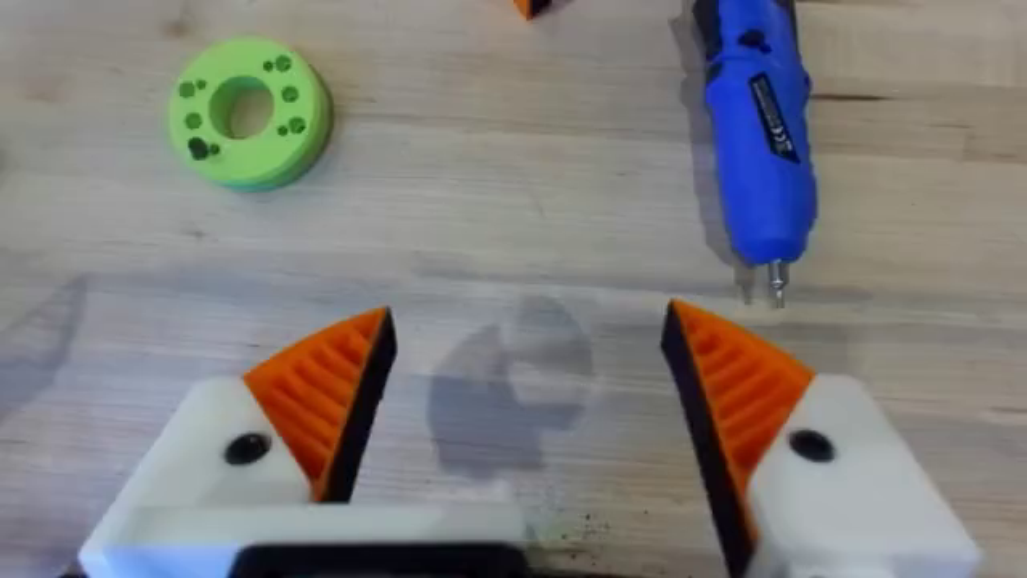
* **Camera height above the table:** 339 mm.
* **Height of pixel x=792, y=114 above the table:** 42 mm.
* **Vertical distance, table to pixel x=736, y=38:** 37 mm.
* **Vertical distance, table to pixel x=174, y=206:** 0 mm.
